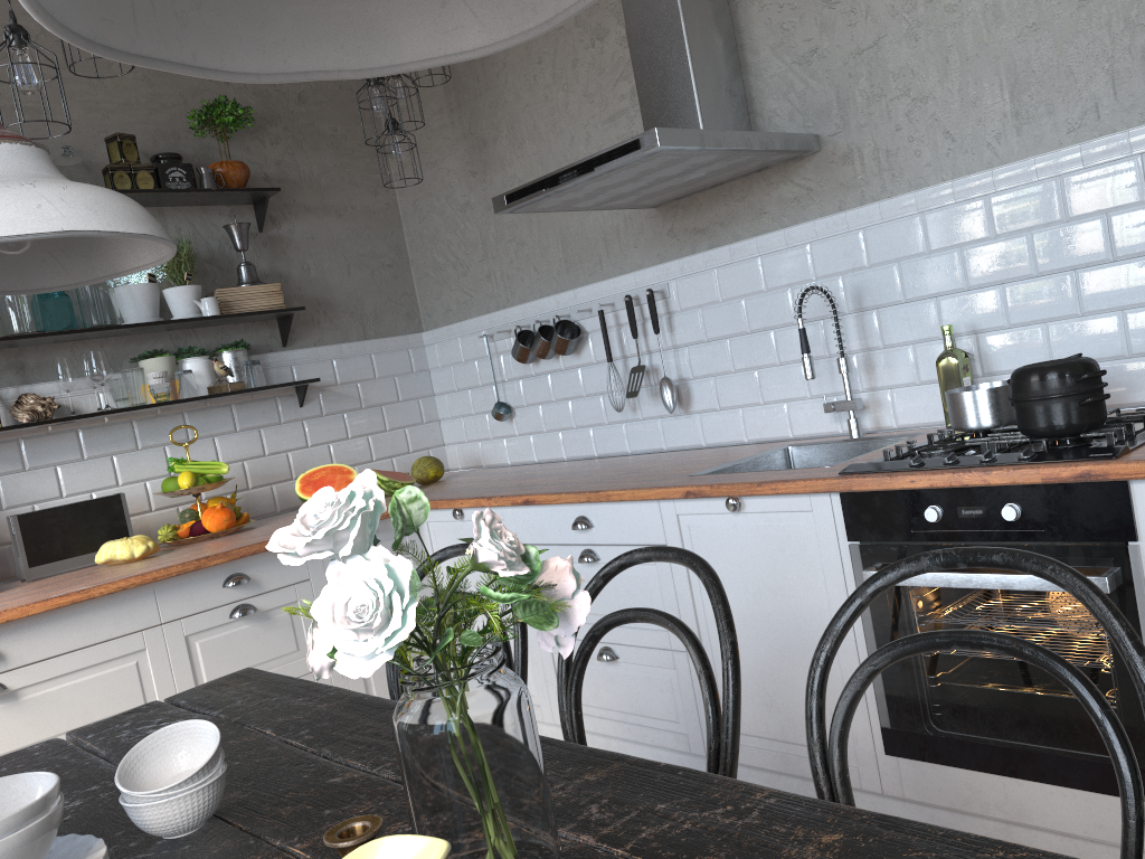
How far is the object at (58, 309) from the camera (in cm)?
355.8
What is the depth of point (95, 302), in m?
3.51
